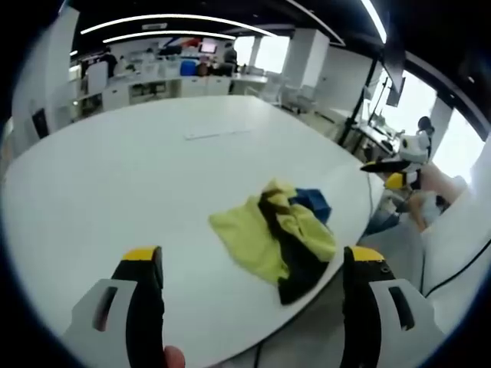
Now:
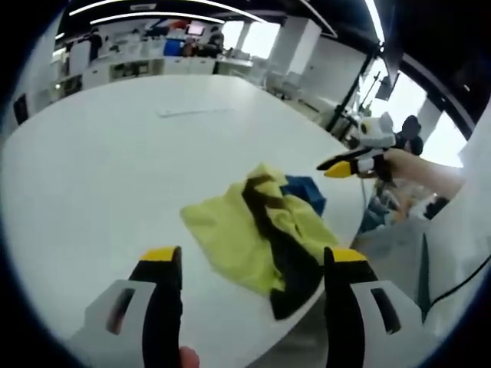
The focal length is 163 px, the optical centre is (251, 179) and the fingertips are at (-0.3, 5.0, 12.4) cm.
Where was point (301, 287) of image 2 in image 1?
[305, 278]
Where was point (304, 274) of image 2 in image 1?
[307, 267]
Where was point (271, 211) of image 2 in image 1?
[280, 217]
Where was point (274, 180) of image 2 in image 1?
[283, 193]
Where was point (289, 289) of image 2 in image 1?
[292, 278]
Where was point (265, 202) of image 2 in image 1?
[276, 210]
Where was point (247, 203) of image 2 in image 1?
[261, 211]
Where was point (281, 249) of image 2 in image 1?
[287, 247]
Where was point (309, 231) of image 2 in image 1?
[310, 232]
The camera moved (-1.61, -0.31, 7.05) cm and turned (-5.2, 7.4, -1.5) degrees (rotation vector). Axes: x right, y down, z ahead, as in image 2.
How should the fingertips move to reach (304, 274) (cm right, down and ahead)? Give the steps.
Match in image 1: (307, 267)
Lens distortion: large, but it mostly cancels out here
Corrected for the turn = (307, 267) rotated by (5.2, -7.4, 1.5) degrees = (281, 247)
Parallax in y = 247 - 274 = -27 px
Pixels from centre = 247 - 179 = 68 px
Depth = (focal length * move down - pixels from centre * move ahead) / parallax = (163 * (-0.31) - 68 * 7.05) / (-27) = (-50.53 - 479.4) / (-27) = -529.93 / (-27) = 19.6 cm
Right of the camera ~ 7.6 cm
Down from the camera ~ 13.7 cm
Offset = (right, down, depth) - fingertips = (7.6, 13.7, 19.6) - (-0.3, 5.0, 12.4) = (7.9, 8.7, 7.2) cm
Would closing now pinch that exact spot? no
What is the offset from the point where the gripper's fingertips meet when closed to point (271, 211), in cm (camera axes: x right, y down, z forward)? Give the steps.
Match in image 1: (280, 217)
Lens distortion: small
Corrected for the turn = (280, 217) rotated by (5.2, -7.4, 1.5) degrees = (258, 202)
Parallax in x = 258 - 271 = -13 px
Pixels from centre = 258 - 251 = 7 px
Depth = (focal length * move right - pixels from centre * move ahead) / parallax = (163 * (-1.61) - 7 * 7.05) / (-13) = (-262.43 - 49.35) / (-13) = -311.78 / (-13) = 24.0 cm
Right of the camera ~ 3.0 cm
Down from the camera ~ 4.9 cm
Offset = (right, down, depth) - fingertips = (3.0, 4.9, 24.0) - (-0.3, 5.0, 12.4) = (3.3, -0.1, 11.6) cm
Would closing now pinch that exact spot? no
